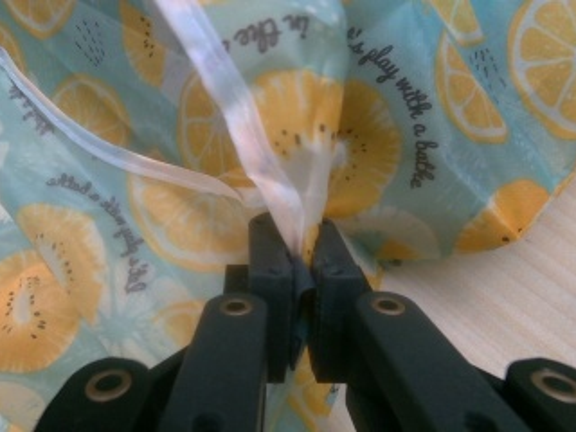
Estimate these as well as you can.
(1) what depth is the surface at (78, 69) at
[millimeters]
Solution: approx. 127 mm
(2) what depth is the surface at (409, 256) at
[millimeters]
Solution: approx. 119 mm
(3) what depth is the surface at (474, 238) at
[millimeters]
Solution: approx. 127 mm
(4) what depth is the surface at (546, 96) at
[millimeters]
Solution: approx. 138 mm
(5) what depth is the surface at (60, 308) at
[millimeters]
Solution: approx. 122 mm
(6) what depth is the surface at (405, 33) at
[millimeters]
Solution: approx. 99 mm
